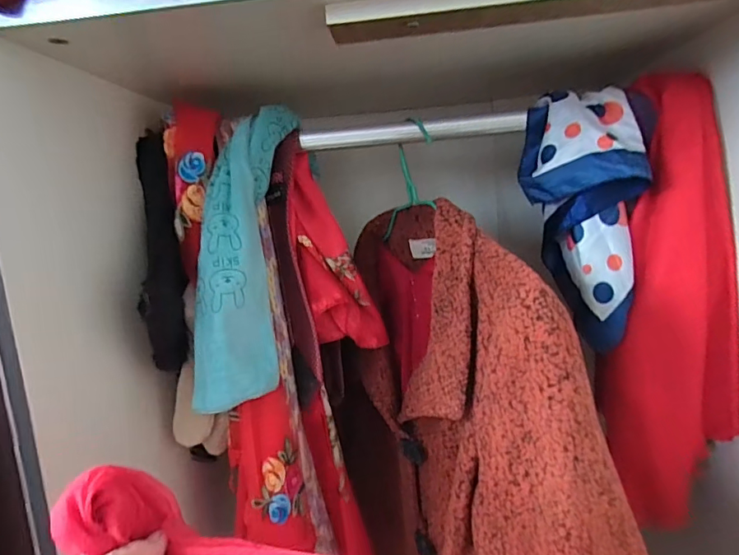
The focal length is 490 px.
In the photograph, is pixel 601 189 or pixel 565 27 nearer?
pixel 601 189

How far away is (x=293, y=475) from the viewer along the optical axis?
0.58 metres

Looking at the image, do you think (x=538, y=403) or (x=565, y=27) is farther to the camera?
(x=565, y=27)

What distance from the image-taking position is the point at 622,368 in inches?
21.23

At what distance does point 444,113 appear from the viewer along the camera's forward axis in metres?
0.89

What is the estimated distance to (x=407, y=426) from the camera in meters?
0.63

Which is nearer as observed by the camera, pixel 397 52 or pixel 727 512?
pixel 727 512

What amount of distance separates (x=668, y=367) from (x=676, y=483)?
127 mm

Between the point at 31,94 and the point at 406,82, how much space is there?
1.992 feet

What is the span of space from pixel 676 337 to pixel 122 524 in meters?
0.53

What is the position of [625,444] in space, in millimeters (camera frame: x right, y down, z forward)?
(286, 187, 547)

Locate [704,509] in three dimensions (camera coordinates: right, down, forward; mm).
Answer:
(399, 276, 581)

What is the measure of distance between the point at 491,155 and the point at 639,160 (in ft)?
1.08

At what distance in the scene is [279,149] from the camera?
576mm

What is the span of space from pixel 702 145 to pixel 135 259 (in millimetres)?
644

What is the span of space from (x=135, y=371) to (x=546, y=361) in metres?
0.46

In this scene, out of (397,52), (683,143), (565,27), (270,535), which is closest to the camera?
(683,143)

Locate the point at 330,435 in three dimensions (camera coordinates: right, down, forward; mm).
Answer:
(-49, 198, 615)

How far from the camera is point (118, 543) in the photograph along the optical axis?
0.905 feet

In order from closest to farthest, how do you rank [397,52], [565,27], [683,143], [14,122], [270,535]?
[14,122]
[683,143]
[270,535]
[565,27]
[397,52]

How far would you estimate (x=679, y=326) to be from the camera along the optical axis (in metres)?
0.51

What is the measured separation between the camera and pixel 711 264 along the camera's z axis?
0.51m

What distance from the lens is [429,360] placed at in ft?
1.78
